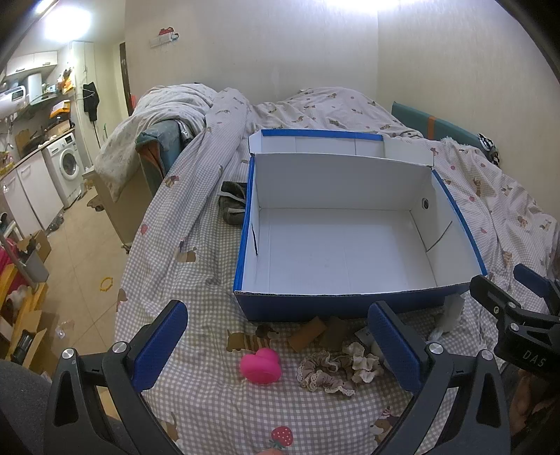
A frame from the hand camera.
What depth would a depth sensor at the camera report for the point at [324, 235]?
Maybe 37.8 centimeters.
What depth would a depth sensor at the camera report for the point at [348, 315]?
Maybe 25.8 centimeters.
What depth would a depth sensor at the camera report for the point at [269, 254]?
Maybe 35.8 centimeters.
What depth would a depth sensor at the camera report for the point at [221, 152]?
Maybe 61.7 centimeters.
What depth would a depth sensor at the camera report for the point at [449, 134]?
Maybe 86.7 centimeters.
